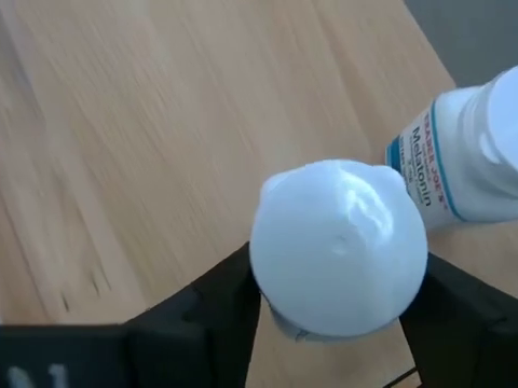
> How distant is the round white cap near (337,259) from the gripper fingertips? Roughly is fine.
around 4 centimeters
